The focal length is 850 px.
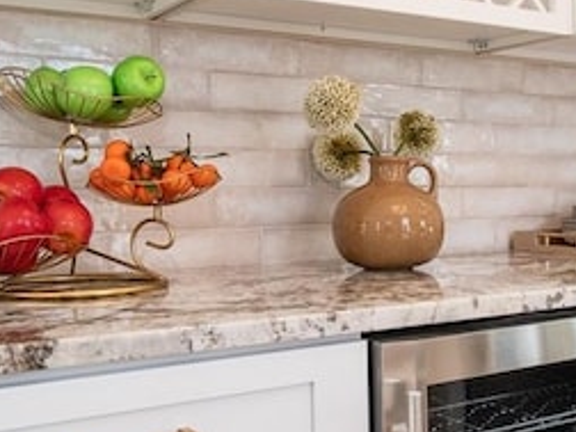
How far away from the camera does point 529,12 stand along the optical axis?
1721 mm

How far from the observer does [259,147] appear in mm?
1785

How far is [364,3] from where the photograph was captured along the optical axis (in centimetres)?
155

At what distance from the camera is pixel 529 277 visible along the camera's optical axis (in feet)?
4.74

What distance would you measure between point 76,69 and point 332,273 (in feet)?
1.90

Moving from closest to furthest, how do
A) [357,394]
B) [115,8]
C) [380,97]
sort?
[357,394]
[115,8]
[380,97]

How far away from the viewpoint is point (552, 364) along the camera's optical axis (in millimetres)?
1287

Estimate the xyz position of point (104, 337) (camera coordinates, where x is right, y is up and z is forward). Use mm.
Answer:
(-196, -133, 975)

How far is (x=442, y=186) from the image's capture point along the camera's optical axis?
79.0 inches

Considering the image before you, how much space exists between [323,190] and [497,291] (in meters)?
0.67

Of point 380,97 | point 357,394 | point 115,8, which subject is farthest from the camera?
point 380,97

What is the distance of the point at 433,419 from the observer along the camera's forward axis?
3.92 feet

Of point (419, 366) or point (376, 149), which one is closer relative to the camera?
point (419, 366)

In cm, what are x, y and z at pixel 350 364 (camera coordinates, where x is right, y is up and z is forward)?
(9, -20, 112)

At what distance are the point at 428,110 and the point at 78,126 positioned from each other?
82 cm

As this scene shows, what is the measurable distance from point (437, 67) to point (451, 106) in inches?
3.9

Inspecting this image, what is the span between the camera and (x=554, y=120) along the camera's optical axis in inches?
85.6

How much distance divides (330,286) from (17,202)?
0.48 m

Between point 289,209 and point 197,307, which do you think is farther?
point 289,209

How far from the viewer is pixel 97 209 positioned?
165 cm

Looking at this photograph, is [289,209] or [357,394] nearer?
[357,394]

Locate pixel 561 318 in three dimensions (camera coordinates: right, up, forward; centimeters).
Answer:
(43, -16, 129)

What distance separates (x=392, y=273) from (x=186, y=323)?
0.64 m
